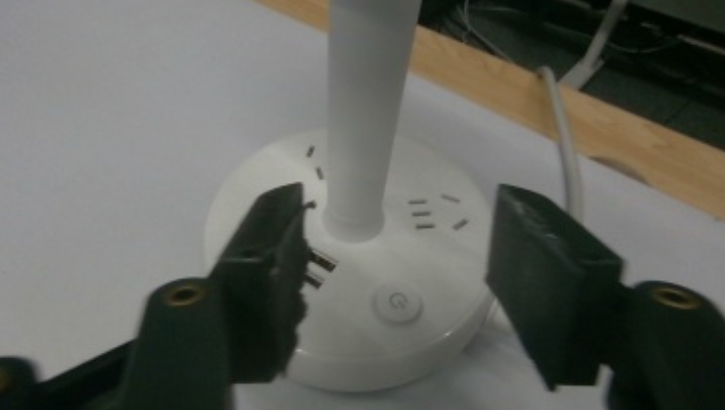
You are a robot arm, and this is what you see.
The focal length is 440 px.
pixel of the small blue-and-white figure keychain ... not visible
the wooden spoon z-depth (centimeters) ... not in frame
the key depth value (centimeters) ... not in this picture
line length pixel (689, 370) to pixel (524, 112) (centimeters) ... 28.8
